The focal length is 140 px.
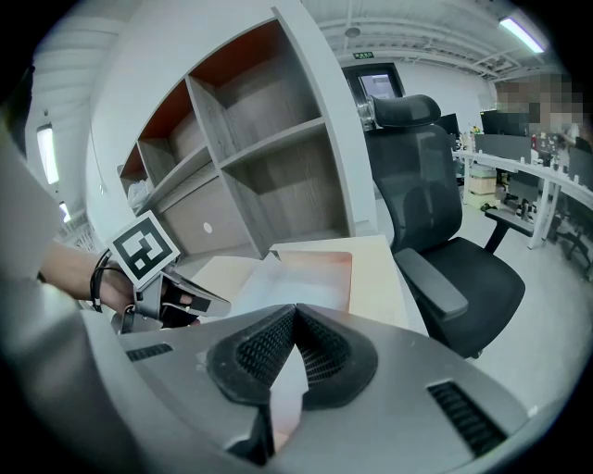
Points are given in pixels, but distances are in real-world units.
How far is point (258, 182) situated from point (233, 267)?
273 mm

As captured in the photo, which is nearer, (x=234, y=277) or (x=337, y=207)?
(x=234, y=277)

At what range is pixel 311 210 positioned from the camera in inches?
17.02

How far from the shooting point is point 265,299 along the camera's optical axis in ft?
0.870

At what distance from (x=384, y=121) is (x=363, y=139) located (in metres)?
0.237

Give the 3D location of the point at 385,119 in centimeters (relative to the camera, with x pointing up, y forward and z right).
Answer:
(43.3, 37.2, 33.7)

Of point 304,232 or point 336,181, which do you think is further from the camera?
point 304,232

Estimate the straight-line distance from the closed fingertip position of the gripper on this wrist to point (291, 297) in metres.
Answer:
0.154

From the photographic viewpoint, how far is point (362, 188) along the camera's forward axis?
0.367 m

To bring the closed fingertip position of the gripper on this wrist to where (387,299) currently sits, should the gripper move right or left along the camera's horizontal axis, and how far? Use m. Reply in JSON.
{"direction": "right", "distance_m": 0.105}

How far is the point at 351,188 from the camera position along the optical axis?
37.3cm

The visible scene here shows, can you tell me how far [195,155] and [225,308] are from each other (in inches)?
14.07

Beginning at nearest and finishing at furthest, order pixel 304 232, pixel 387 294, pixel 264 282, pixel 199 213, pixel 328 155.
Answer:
pixel 387 294 < pixel 264 282 < pixel 328 155 < pixel 304 232 < pixel 199 213

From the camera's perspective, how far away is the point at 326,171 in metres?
0.364

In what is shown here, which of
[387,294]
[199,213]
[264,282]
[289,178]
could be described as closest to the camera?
[387,294]

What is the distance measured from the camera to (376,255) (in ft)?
0.618

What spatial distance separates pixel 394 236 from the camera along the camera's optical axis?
0.523 m

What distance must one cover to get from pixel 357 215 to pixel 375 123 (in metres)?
0.403

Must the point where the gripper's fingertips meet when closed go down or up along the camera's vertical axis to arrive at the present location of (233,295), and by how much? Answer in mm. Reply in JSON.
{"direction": "down", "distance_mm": 84}

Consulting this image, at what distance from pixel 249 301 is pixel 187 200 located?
532 mm

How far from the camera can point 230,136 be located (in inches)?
12.94

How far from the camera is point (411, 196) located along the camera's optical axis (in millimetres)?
477

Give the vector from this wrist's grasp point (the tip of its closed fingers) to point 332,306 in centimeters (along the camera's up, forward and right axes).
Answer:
(-5.8, 9.6, 6.6)

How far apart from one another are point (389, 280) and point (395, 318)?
0.050m

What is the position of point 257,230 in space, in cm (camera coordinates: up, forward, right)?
(1.9, 39.5, -10.9)

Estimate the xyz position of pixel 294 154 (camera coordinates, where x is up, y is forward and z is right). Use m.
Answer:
(0.231, 0.359, -0.002)
